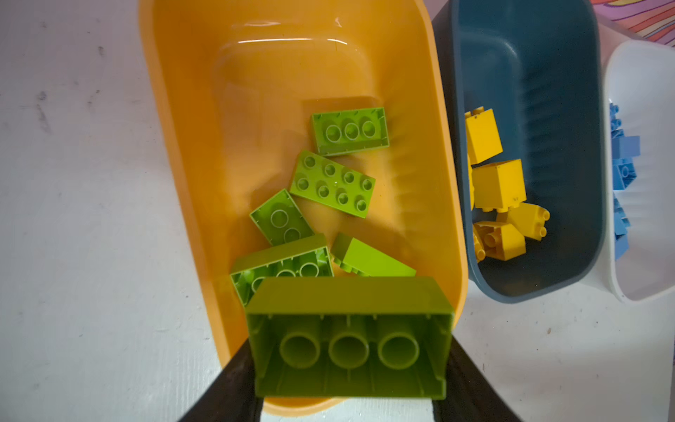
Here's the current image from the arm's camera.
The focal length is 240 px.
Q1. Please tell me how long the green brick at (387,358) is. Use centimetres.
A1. 6.0

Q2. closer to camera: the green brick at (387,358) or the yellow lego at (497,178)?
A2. green brick

